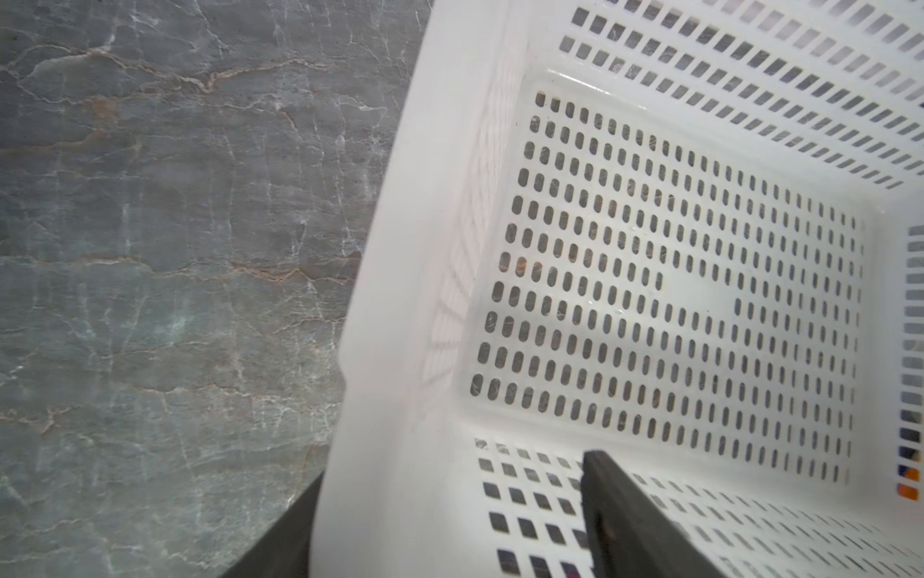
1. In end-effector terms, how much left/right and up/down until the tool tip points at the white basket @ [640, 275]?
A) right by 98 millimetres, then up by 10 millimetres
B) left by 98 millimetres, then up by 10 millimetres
A
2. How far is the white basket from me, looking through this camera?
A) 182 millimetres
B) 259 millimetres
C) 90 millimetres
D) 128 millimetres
A
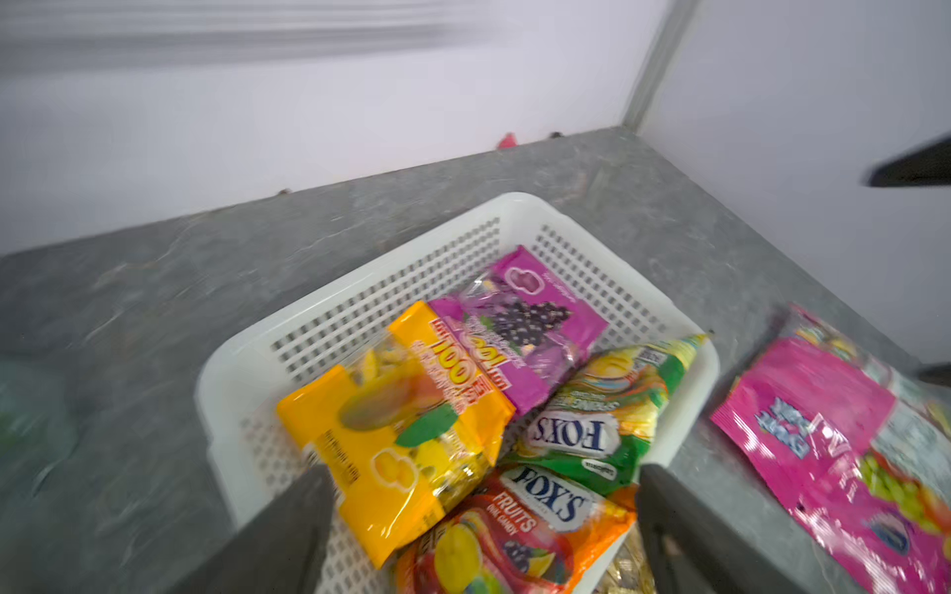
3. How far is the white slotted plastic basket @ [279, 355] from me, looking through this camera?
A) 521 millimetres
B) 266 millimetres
B
